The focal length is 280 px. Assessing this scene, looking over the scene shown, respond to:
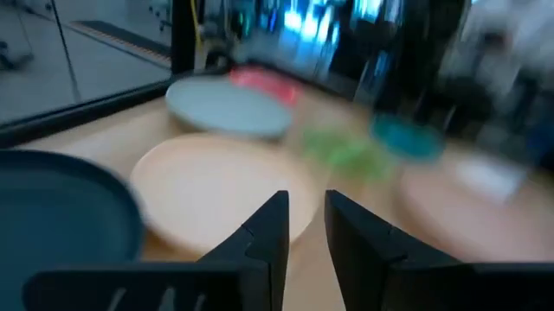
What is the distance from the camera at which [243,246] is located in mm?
64

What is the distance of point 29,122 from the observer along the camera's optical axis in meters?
0.307

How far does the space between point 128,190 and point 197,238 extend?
0.249ft

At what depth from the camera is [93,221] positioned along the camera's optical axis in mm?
241

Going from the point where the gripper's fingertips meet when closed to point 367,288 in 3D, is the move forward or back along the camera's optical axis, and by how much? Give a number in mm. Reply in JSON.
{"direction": "back", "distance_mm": 42}

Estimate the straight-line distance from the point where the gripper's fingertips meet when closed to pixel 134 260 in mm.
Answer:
168

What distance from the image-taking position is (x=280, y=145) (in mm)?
476

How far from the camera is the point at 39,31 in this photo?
2.675 metres

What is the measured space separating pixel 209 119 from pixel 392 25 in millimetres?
375

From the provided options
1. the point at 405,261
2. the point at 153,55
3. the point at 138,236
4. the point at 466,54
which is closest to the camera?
the point at 405,261

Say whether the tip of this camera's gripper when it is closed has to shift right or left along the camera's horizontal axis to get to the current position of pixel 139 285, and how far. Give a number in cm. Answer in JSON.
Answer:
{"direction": "left", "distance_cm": 2.8}

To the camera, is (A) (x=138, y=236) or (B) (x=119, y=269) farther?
(A) (x=138, y=236)

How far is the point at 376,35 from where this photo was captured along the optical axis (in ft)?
1.736

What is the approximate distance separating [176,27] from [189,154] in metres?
1.283

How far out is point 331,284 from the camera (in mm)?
268

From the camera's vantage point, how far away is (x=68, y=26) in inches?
119.74

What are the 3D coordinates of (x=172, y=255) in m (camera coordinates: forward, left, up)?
(0.244, 0.093, -0.085)

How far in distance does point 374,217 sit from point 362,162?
0.458 meters

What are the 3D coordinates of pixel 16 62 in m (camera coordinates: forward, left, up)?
(2.098, 1.983, 0.727)

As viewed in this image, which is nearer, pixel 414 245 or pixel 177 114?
pixel 414 245

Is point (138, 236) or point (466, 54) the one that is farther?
point (466, 54)

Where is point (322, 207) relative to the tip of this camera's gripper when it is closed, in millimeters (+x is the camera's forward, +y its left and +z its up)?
(258, -46, -45)

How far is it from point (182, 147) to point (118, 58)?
2984 millimetres

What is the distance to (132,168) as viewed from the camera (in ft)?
1.036

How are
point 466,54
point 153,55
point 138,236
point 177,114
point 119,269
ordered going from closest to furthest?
point 119,269 < point 138,236 < point 177,114 < point 466,54 < point 153,55

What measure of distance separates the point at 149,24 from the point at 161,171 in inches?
148.77

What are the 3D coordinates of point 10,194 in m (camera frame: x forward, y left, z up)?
(0.235, 0.228, -0.031)
